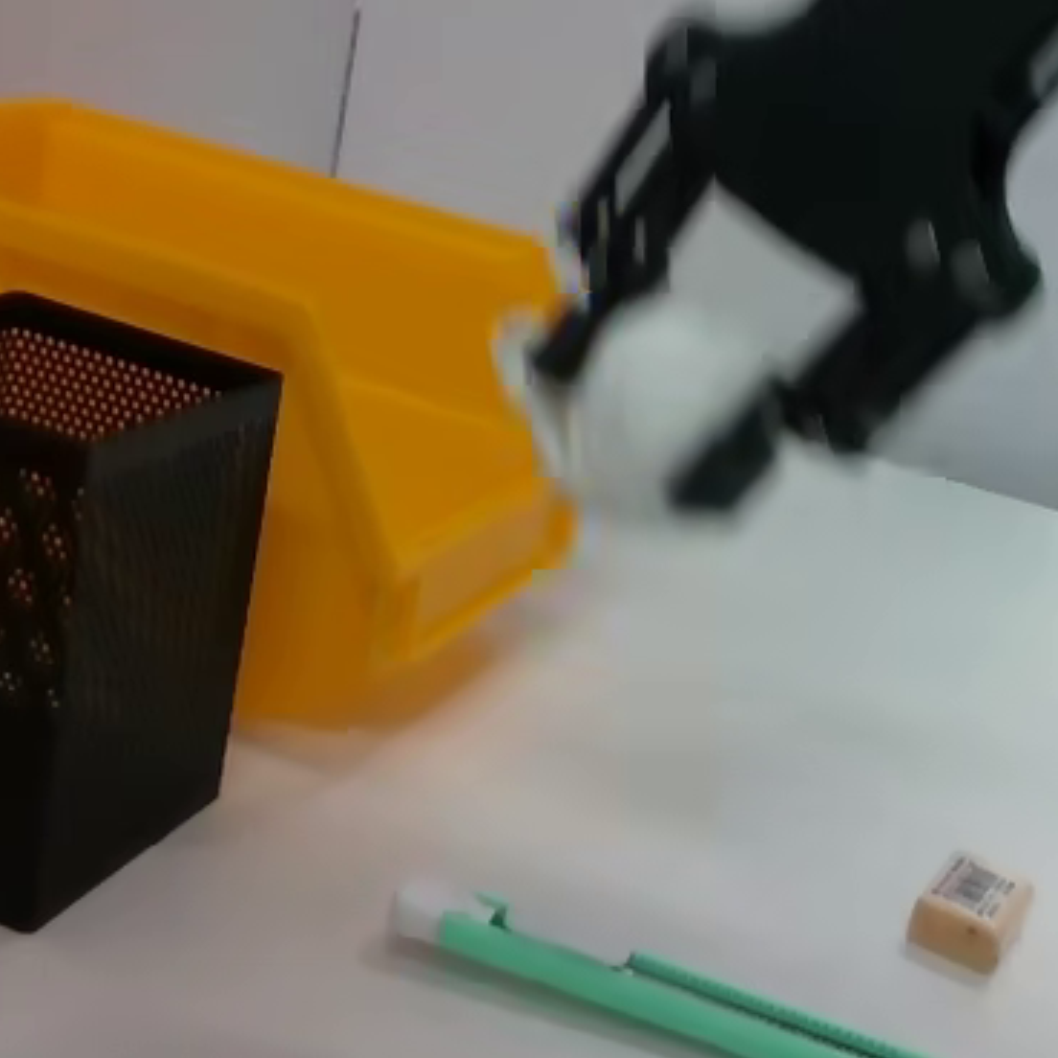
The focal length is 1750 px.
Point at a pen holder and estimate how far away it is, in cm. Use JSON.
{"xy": [10, 608], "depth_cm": 34.1}
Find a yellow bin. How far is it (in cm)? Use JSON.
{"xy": [228, 303], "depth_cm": 42.2}
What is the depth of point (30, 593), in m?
0.340
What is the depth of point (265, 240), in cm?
56.0
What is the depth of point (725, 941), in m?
0.414
